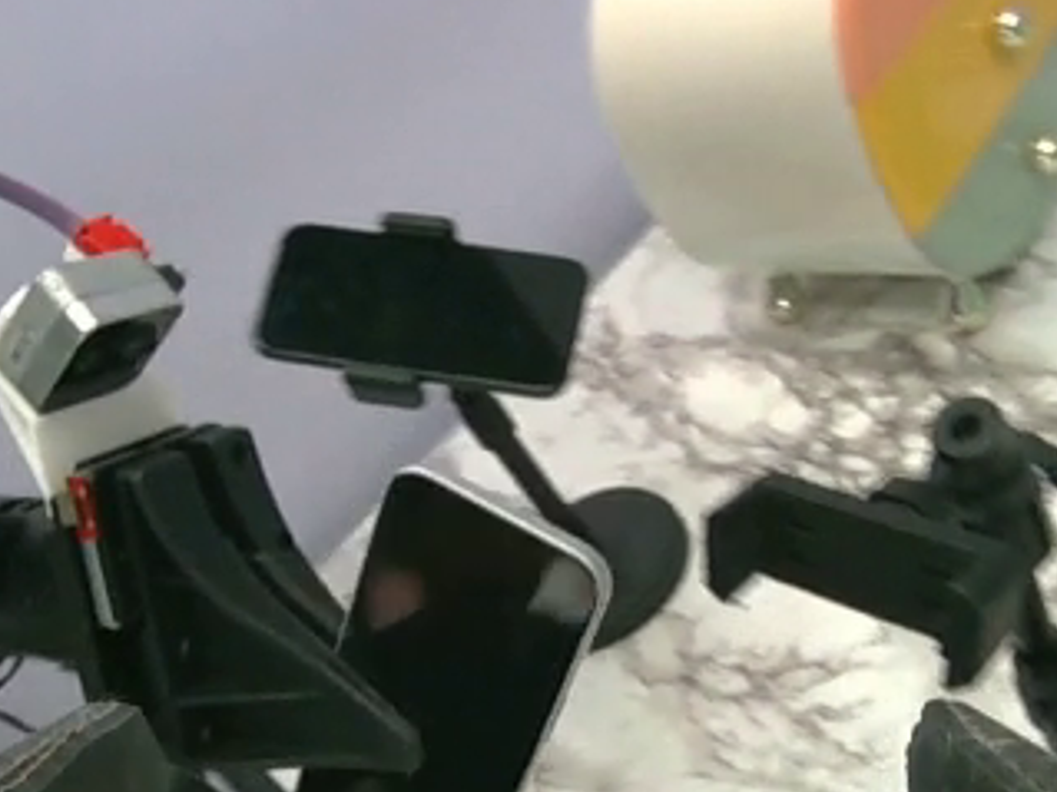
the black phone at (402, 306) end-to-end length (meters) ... 0.142
